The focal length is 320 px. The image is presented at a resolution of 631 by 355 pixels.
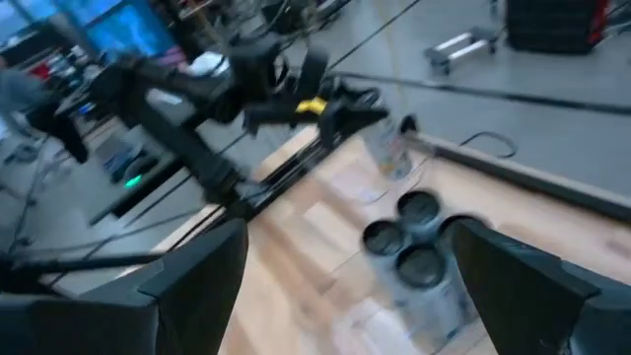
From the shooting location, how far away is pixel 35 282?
0.56 metres

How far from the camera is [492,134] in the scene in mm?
1867

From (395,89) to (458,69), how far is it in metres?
0.51

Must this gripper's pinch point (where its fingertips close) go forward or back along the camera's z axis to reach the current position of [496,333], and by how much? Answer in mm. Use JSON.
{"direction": "back", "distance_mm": 25}

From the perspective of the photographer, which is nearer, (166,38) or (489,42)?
(166,38)

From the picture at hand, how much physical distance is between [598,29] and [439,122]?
3.547ft

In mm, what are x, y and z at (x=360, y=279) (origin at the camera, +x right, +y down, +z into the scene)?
(66, 166, 534)

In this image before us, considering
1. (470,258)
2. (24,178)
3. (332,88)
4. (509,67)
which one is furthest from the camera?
(24,178)

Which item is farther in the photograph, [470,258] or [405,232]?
[405,232]

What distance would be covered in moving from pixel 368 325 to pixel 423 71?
266.5 centimetres

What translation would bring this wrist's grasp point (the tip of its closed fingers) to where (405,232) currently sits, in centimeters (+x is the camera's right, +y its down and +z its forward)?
(8.8, 4.2, 26.1)

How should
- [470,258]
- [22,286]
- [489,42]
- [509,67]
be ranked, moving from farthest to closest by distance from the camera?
[489,42] > [509,67] > [22,286] > [470,258]

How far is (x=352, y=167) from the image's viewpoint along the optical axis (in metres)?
0.76

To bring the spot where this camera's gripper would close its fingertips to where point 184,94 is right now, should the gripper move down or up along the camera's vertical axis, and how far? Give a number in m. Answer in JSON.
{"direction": "up", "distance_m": 0.156}

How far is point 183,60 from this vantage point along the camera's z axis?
3.306 feet

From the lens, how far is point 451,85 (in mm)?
2406

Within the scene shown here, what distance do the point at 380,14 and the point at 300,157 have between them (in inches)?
159.69

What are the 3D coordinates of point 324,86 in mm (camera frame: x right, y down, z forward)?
(6, -144, 489)

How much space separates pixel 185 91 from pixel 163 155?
0.67 meters

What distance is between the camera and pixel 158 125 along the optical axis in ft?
2.04

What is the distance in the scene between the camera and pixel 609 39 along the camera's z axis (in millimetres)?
2027

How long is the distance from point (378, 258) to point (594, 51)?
2.52 m

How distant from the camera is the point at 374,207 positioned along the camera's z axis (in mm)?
637

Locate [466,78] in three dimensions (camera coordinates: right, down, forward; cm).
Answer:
(110.0, -76.7, 239.3)

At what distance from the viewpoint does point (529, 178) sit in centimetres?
52.4

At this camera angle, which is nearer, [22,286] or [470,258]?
[470,258]

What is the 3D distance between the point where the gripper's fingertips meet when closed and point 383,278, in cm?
30.8
